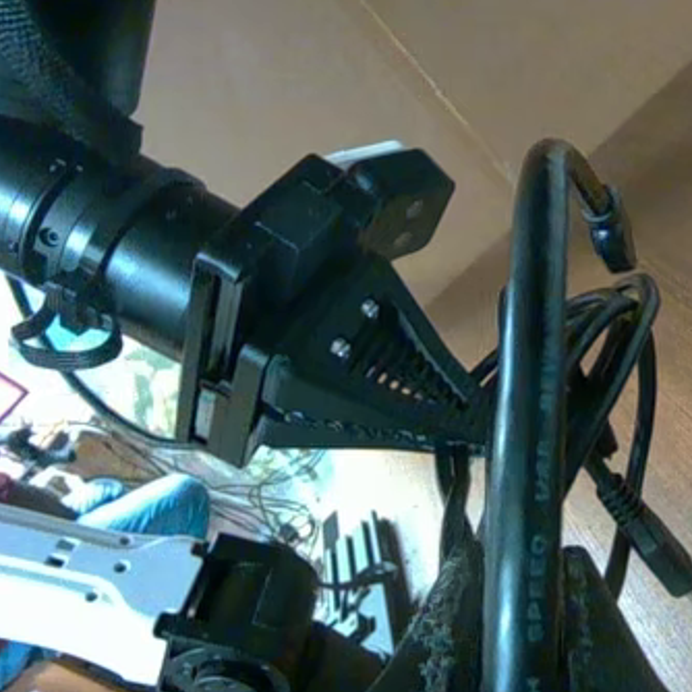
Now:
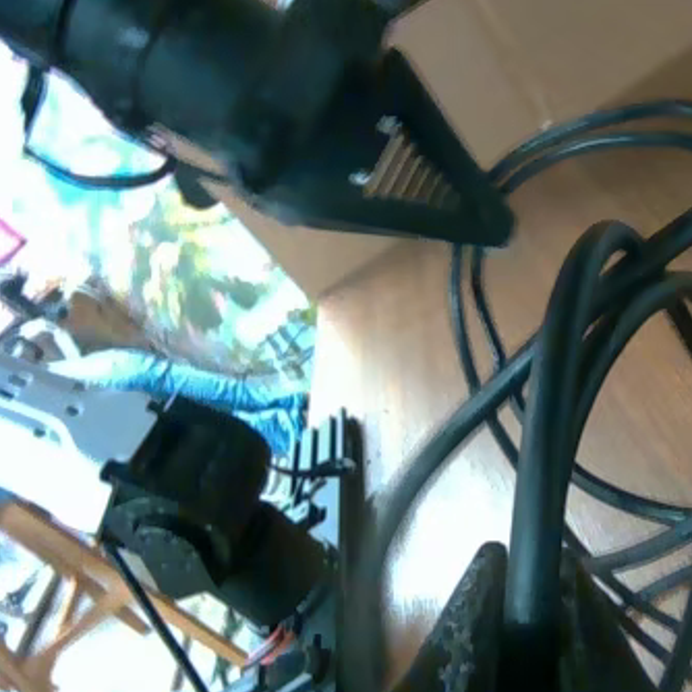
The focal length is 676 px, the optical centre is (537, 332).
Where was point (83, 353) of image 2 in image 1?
[96, 491]
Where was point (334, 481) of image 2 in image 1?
[378, 588]
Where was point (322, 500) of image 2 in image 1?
[369, 609]
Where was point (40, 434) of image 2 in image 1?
[92, 597]
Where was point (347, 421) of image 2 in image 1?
[378, 523]
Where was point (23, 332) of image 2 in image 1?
[35, 481]
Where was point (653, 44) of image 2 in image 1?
[608, 107]
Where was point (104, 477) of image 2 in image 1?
[158, 633]
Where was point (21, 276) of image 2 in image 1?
[26, 426]
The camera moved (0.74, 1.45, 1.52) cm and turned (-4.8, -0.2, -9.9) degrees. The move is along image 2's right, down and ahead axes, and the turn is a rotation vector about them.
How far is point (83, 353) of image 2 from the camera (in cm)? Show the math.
In image 1: (96, 491)
Lens distortion: small
Without the rotation = (96, 491) rotated by (4.8, 0.2, 9.9) degrees = (89, 356)
Parallax in x = 89 − 83 = 6 px, too small to triangulate
Depth by eye ≈ 207.3 cm
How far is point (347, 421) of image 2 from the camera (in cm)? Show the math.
In image 1: (378, 523)
Lens distortion: small
Without the rotation = (378, 523) rotated by (4.8, 0.2, 9.9) degrees = (358, 434)
Parallax in y = 434 − 421 = 13 px
Pixels from centre = 434 − 332 = 102 px
Depth = (focal length × move down − pixels from centre × move ahead) / parallax = (676 × 1.45 − 102 × 1.52) / 13 = (980.2 − 155.04) / 13 = 825.16 / 13 = 63.5 cm
